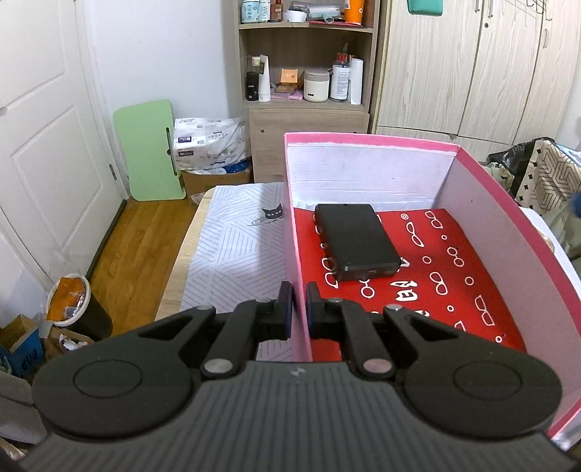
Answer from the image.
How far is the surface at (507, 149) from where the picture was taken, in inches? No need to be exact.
39 in

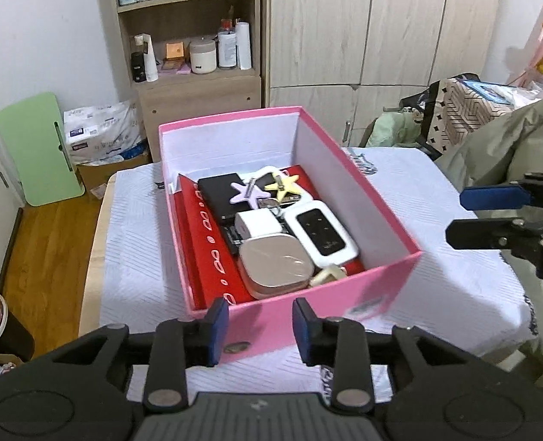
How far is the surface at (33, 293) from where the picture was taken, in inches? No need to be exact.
42 in

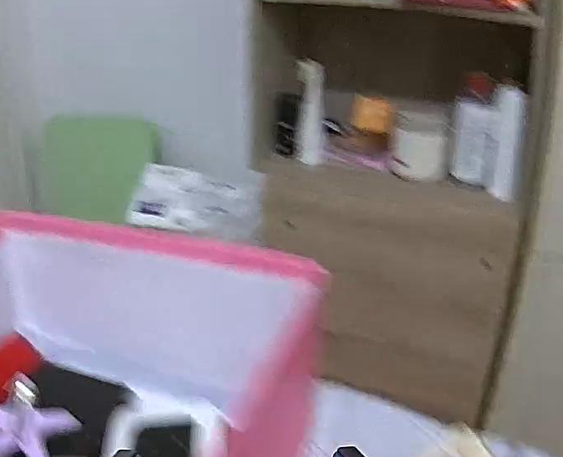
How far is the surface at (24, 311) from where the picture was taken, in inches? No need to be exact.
15 in

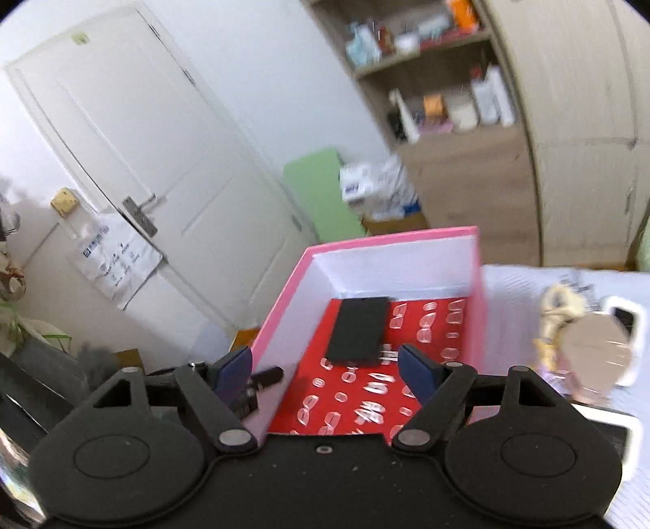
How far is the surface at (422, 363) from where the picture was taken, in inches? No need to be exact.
4 in

